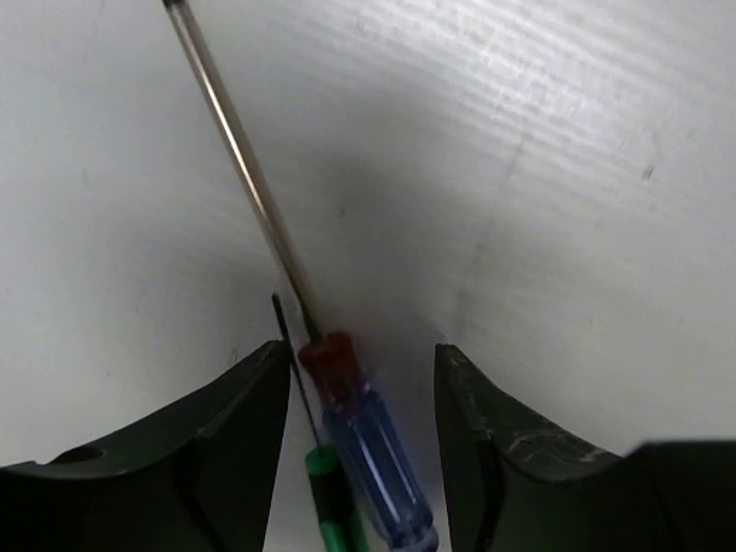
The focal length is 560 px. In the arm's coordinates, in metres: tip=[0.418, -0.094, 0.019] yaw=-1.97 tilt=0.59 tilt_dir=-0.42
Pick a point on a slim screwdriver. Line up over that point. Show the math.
Slim screwdriver: pixel (356, 419)
Where the gripper would land: (359, 353)
Error right in the picture ≈ -0.001 m
Error up in the picture ≈ -0.017 m
Picture right, in the arm's axes = (cos(yaw), sin(yaw)) = (cos(-1.97), sin(-1.97)) = (-0.389, -0.921)
Picture up, in the arm's axes = (-sin(yaw), cos(yaw)) = (0.921, -0.389)
Move = error right * picture right + error up * picture up = -0.001 * (-0.389, -0.921) + (-0.017) * (0.921, -0.389) = (-0.015, 0.008) m
Target = tip + move = (0.418, -0.094) + (-0.015, 0.008) = (0.403, -0.086) m
Distance to move = sqrt((-0.015)^2 + 0.008^2) = 0.017 m
Lined up before the move (within 0.02 m)? 0.017 < 0.02, so yes
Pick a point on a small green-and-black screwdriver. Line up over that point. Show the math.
Small green-and-black screwdriver: pixel (331, 494)
Where the gripper would land: (359, 353)
Error right in the picture ≈ -0.008 m
Error up in the picture ≈ -0.042 m
Picture right, in the arm's axes = (cos(yaw), sin(yaw)) = (cos(-1.97), sin(-1.97)) = (-0.389, -0.921)
Picture up, in the arm's axes = (-sin(yaw), cos(yaw)) = (0.921, -0.389)
Move = error right * picture right + error up * picture up = -0.008 * (-0.389, -0.921) + (-0.042) * (0.921, -0.389) = (-0.036, 0.024) m
Target = tip + move = (0.418, -0.094) + (-0.036, 0.024) = (0.382, -0.070) m
Distance to move = sqrt((-0.036)^2 + 0.024^2) = 0.043 m
Lined up before the move (within 0.02 m)? 0.043 >= 0.02, so no
